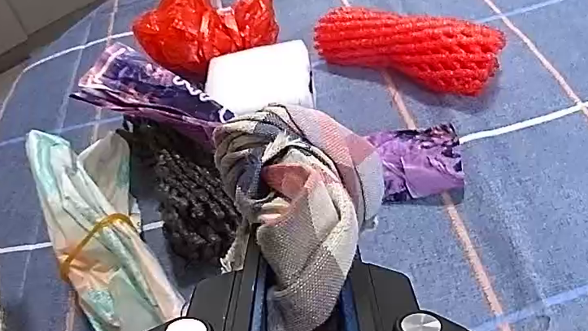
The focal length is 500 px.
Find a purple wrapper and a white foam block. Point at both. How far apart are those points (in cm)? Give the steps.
Purple wrapper: at (415, 162), depth: about 20.8 cm
White foam block: at (260, 76), depth: about 26.4 cm
Gap in the image plane: about 7.9 cm
Depth gap = 26.4 - 20.8 = 5.6 cm
Total distance = sqrt(gap in the image plane^2 + depth gap^2) = sqrt(7.9^2 + 5.6^2) = 9.7 cm
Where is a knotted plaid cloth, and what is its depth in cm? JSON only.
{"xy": [301, 211], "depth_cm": 9.5}
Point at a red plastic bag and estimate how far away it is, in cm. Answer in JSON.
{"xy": [203, 23], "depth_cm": 30.2}
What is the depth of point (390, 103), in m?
0.266
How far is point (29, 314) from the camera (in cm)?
20.6
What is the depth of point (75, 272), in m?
0.181
